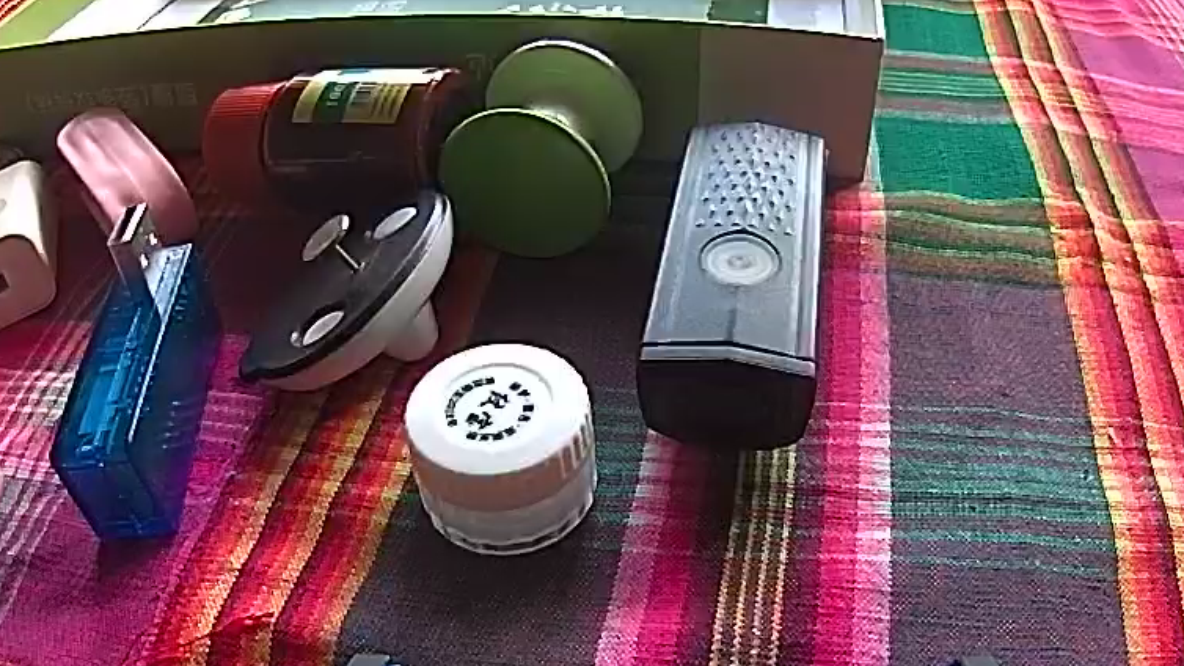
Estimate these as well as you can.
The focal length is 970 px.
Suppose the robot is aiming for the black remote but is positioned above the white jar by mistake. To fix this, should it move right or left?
Right.
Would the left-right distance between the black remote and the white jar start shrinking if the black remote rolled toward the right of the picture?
No.
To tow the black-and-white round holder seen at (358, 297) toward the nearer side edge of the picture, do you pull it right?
No.
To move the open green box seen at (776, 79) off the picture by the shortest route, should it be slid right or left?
Right.
